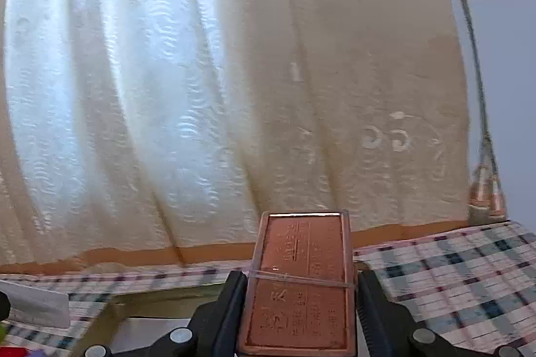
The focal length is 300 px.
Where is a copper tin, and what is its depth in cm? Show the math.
Position in the image: (299, 294)
Edges: (247, 291), (354, 291)
Apparent size = 354 - 247 = 107 px
Physical size ≈ 4.1 cm
Depth = focal length * physical size / apparent size = 300 * 4.1 / 107 = 11.5 cm
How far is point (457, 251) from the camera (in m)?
0.361
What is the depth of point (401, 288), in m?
0.314
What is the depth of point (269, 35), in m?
0.322
